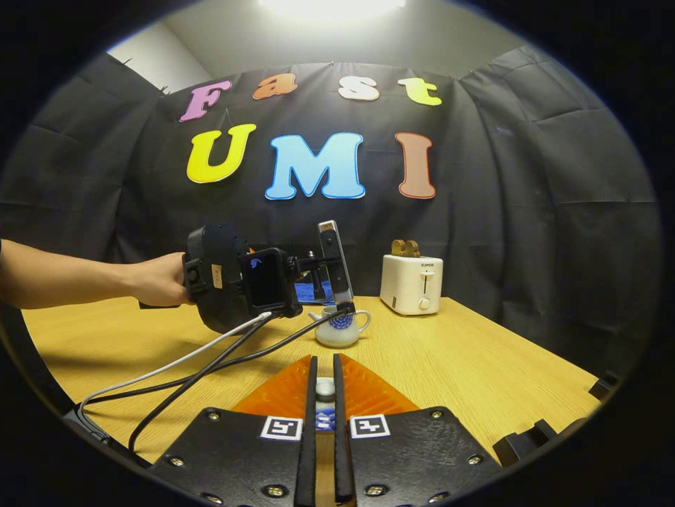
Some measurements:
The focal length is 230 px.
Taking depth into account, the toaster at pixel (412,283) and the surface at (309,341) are 12 in apart.
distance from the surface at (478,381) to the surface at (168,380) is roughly 16 in
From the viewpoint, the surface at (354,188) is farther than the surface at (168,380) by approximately 22 in.
